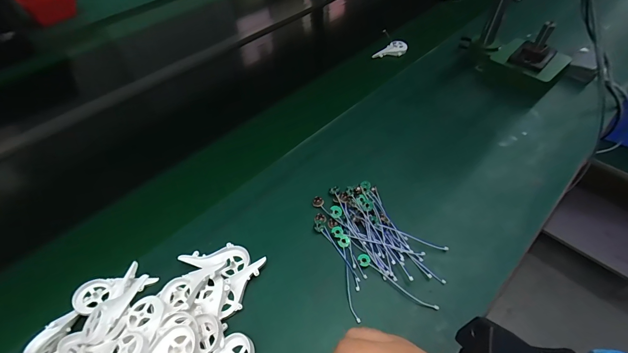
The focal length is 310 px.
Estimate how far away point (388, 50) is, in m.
0.780
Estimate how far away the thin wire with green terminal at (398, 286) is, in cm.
41.0
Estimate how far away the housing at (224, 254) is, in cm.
43.6
